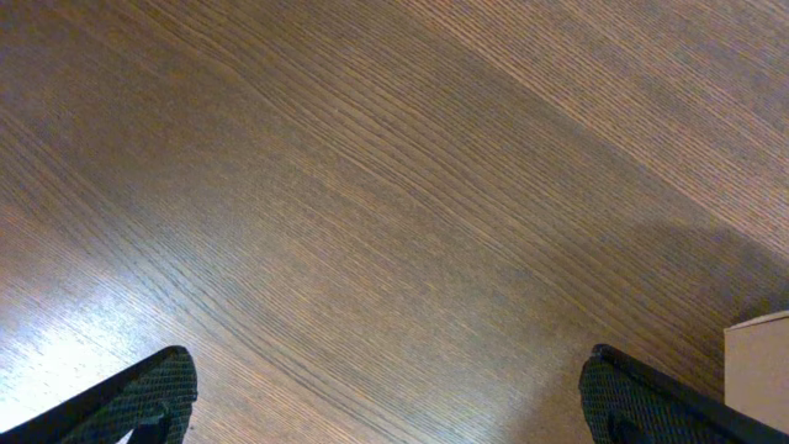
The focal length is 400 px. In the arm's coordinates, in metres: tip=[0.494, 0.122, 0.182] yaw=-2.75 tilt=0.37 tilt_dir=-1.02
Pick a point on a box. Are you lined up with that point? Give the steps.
Box: at (746, 338)
Going straight down, the gripper lands at: (411, 245)
Offset right in the image: about 0.211 m
Offset up in the image: about -0.050 m
Image right, in the arm's axes = (cos(yaw), sin(yaw)) = (cos(-2.75), sin(-2.75)) = (-0.924, -0.382)
Image up, in the arm's axes = (-sin(yaw), cos(yaw)) = (0.382, -0.924)
Move = offset right * image right + offset up * image up = 0.211 * (-0.924, -0.382) + (-0.050) * (0.382, -0.924) = (-0.214, -0.034) m
Goal = tip + move = (0.494, 0.122) + (-0.214, -0.034) = (0.280, 0.088) m
Length of the move = sqrt((-0.214)^2 + (-0.034)^2) = 0.217 m
Lined up (within 0.02 m)? 0.217 >= 0.02, so no
